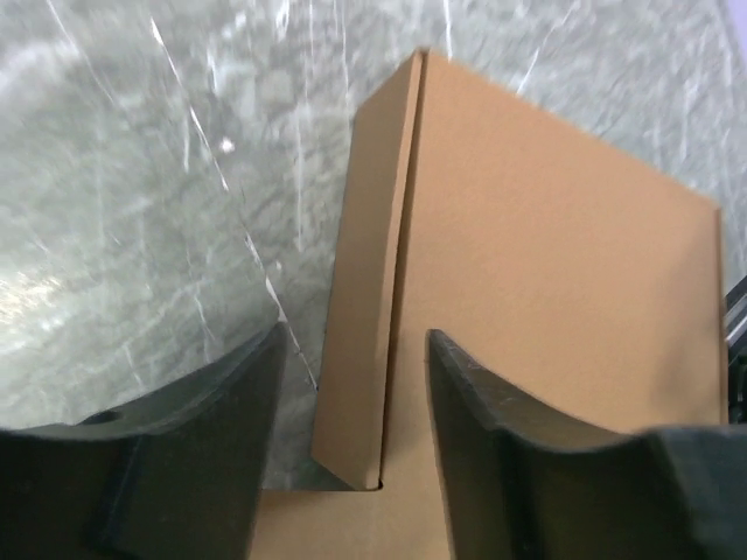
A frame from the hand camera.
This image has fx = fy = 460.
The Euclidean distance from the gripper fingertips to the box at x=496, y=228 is 0.095 m.
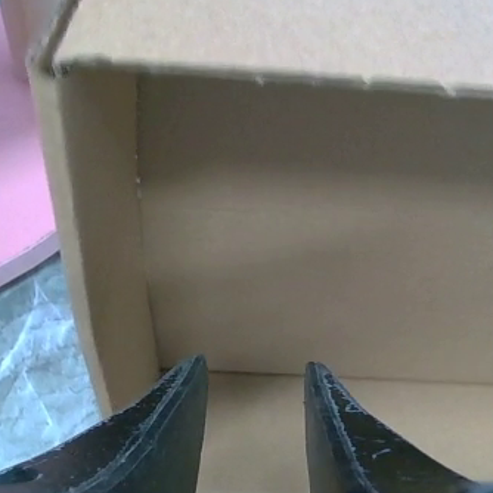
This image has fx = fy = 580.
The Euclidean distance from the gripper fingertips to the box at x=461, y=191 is 0.091 m.
